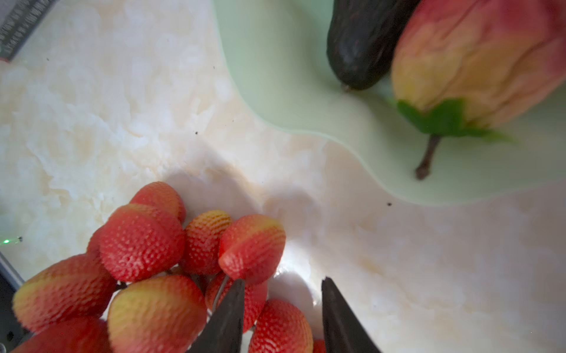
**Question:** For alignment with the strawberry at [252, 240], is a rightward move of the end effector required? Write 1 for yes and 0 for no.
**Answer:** 0

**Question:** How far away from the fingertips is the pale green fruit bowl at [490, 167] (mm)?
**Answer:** The gap is 96 mm.

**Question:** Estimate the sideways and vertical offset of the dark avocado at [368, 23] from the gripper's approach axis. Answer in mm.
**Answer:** Move the gripper 40 mm right and 105 mm up.

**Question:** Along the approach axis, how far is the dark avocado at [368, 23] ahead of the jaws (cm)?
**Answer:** Still 4.5 cm.

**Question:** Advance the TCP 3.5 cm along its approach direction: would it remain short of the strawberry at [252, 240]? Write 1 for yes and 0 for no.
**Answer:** 0

